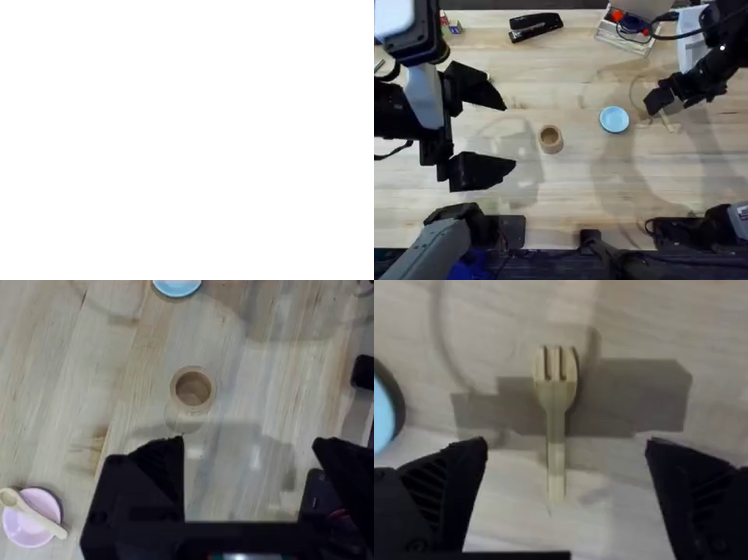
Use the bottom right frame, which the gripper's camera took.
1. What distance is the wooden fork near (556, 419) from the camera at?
212 millimeters.
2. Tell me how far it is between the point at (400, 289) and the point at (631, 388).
135 millimeters.
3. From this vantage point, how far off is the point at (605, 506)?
256 millimeters.
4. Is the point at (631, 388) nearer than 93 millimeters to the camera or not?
No.
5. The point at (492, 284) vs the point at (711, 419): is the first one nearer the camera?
Yes.
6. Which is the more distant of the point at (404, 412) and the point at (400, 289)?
The point at (404, 412).
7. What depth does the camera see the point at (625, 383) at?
204 millimeters.
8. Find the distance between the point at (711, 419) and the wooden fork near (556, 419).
96 millimeters.
